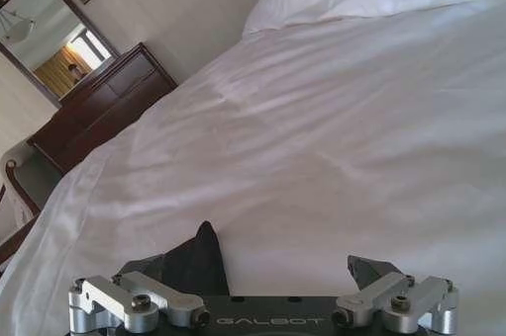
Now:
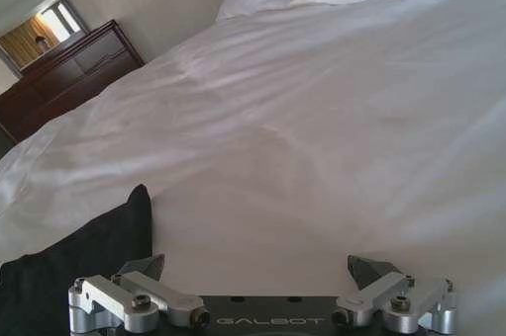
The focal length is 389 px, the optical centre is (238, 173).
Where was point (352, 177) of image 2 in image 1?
[418, 210]
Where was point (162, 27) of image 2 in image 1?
[188, 43]
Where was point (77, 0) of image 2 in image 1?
[105, 28]
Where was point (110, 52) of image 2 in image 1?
[141, 74]
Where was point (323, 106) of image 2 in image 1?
[375, 133]
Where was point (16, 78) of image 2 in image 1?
[55, 108]
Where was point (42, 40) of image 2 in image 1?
[74, 67]
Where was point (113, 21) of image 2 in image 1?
[141, 44]
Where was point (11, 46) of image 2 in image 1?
[47, 77]
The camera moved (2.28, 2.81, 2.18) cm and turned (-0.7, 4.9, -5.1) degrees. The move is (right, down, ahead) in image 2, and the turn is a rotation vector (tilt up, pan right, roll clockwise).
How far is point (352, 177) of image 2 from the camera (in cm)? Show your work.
Same point in image 1: (418, 210)
Lens distortion: small
Without the rotation = (418, 210) rotated by (0.7, -4.9, 5.1) degrees = (375, 218)
Parallax in y = 218 - 177 = 41 px
Pixels from centre = 218 - 173 = 45 px
Depth = (focal length * move down - pixels from centre * move ahead) / parallax = (389 * 2.81 - 45 * 2.18) / 41 = (1093.09 - 98.1) / 41 = 994.99 / 41 = 24.3 cm
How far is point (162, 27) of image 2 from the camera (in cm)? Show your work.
Same point in image 1: (188, 43)
Lens distortion: small
Without the rotation = (188, 43) rotated by (0.7, -4.9, 5.1) degrees = (166, 30)
Parallax in x = 166 - 162 = 4 px, too small to triangulate
Depth by eye ~ 328.0 cm
